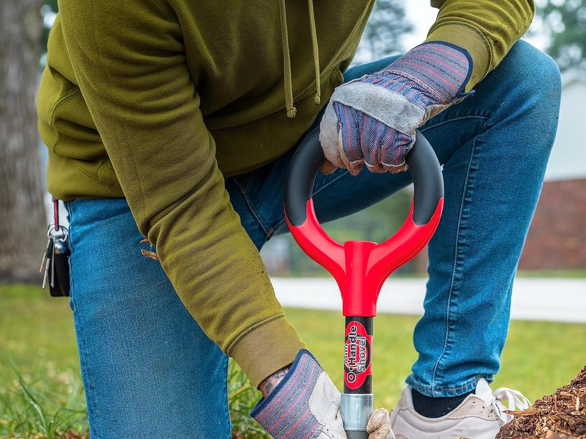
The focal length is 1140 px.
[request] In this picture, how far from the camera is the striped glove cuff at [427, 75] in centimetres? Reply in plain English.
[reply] The distance between the lens and the striped glove cuff at [427, 75] is 129 cm.
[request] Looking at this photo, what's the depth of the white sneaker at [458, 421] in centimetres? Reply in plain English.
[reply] The camera sees the white sneaker at [458, 421] at a depth of 148 cm.
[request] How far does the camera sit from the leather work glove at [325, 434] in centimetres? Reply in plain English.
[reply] The depth of the leather work glove at [325, 434] is 122 cm.
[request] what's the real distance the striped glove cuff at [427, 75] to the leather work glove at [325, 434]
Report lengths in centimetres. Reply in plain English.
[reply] The estimated distance from the leather work glove at [325, 434] to the striped glove cuff at [427, 75] is 43 cm.
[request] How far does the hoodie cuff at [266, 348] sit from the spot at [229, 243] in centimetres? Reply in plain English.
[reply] From the spot at [229, 243] to the hoodie cuff at [266, 348] it is 13 cm.
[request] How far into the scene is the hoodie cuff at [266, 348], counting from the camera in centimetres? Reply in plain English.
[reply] The distance from the camera to the hoodie cuff at [266, 348] is 124 cm.
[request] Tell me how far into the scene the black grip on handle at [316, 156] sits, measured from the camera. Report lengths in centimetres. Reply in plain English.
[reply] Relative to the camera, the black grip on handle at [316, 156] sits at a depth of 129 cm.
